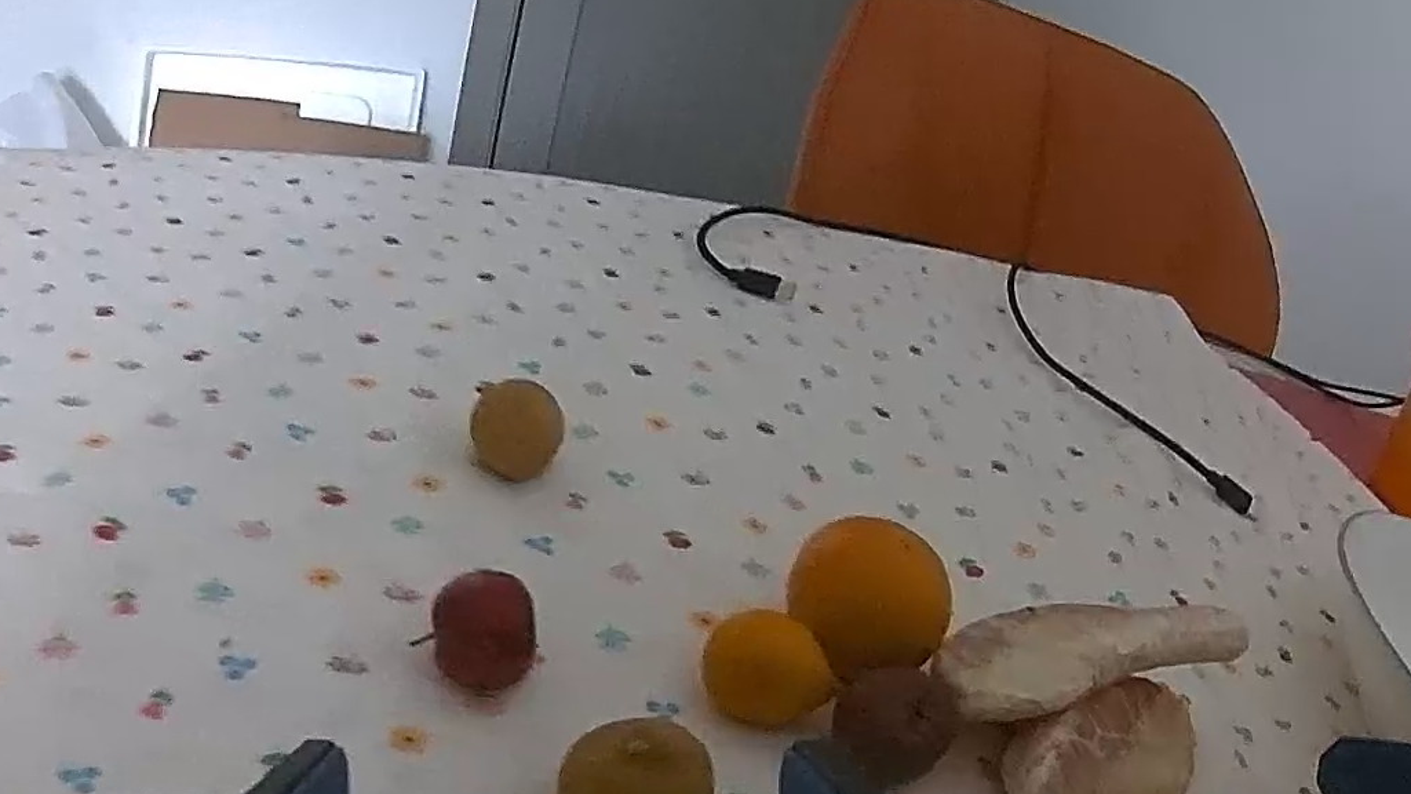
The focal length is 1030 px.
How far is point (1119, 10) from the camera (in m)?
1.221
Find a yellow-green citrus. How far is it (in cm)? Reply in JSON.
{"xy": [637, 790], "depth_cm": 16.8}
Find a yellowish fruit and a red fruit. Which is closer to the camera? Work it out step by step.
Yellowish fruit: at (516, 428), depth ≈ 26.1 cm
Red fruit: at (485, 632), depth ≈ 19.6 cm
Depths: 19.6 < 26.1
Closer: red fruit
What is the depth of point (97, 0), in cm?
134.6
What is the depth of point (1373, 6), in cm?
77.6
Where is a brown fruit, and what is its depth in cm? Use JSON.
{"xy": [899, 721], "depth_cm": 19.4}
